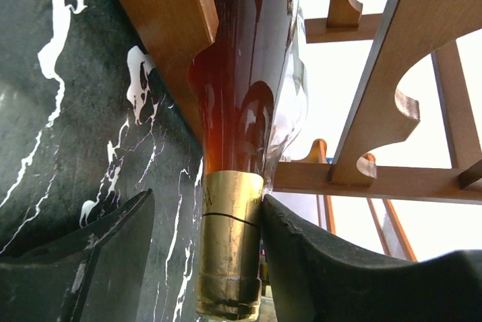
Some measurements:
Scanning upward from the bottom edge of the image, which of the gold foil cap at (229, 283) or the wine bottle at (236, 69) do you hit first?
the gold foil cap
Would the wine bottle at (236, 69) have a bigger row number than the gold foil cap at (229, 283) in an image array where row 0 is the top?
no
